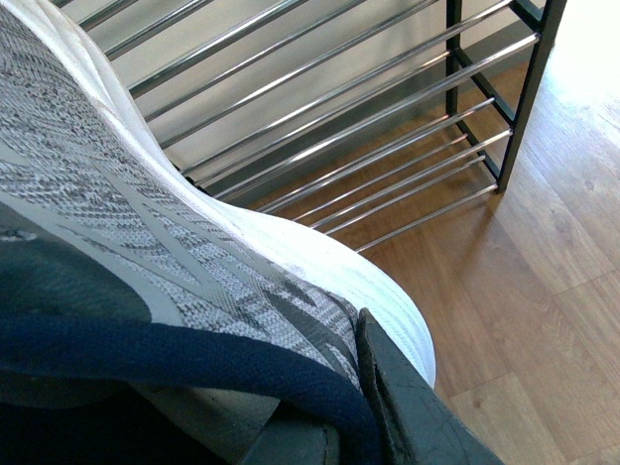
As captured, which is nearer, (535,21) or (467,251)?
(535,21)

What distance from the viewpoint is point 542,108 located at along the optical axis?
27.71 inches

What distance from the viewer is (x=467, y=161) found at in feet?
2.319

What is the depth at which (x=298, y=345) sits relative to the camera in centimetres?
7.1

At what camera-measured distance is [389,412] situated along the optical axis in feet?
0.214

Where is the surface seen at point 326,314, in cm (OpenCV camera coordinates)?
(0.4, 1.8, 8.7)

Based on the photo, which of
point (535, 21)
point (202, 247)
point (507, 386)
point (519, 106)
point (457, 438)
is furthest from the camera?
point (507, 386)

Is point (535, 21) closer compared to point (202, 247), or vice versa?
point (202, 247)

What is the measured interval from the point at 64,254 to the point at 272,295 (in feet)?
0.123

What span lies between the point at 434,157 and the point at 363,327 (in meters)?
0.693

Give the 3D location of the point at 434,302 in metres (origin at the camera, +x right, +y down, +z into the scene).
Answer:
(0.205, 0.116, 0.652)

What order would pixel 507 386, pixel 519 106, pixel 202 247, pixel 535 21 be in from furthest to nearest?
pixel 507 386, pixel 519 106, pixel 535 21, pixel 202 247

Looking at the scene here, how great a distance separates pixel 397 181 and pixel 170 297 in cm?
70.0

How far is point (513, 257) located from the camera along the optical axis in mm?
640

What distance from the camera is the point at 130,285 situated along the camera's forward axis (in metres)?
0.064

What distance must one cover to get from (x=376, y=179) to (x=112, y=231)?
0.681m

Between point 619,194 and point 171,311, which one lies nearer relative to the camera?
point 171,311

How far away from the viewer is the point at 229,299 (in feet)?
0.231

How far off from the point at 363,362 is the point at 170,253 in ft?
0.142

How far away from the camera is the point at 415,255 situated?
0.684m

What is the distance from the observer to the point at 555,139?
0.680 metres

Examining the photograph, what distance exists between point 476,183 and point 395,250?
0.183m

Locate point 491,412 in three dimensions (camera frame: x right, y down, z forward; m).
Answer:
(0.270, 0.268, 0.581)
